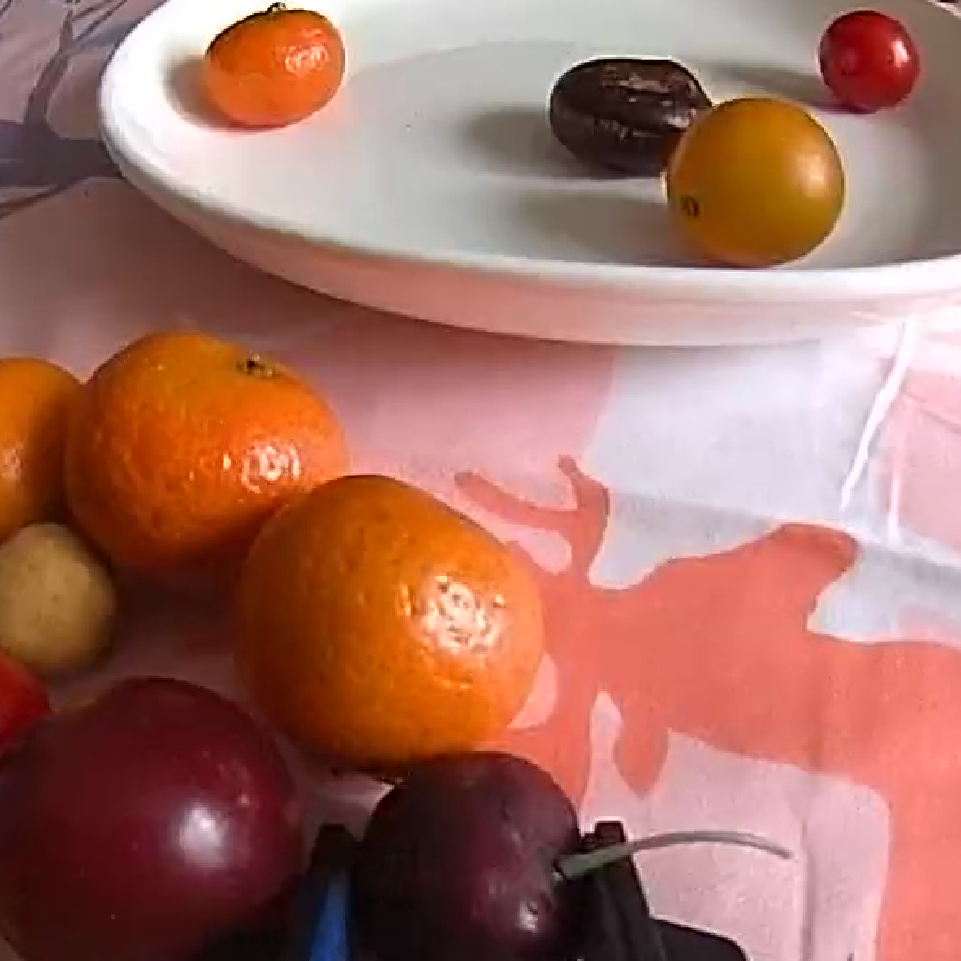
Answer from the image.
Query: In the camera image, which one lacks the other on its right side: the small orange @ [382, 617] or the red tomato @ [870, 65]?
1: the red tomato 2: the small orange
Result: 1
Query: Which direction, left or right, would you tug the red tomato @ [870, 65] to get it farther from the middle of the image?
1: left 2: right
Result: 2
Query: If the camera were focused on the small orange @ [382, 617], would switching to the red tomato @ [870, 65] mean focusing farther away?
1: yes 2: no
Result: 1
Query: In image coordinates where y increases downward, which object has the smaller y value: the small orange @ [382, 617] or the red tomato @ [870, 65]?
1: the red tomato 2: the small orange
Result: 1
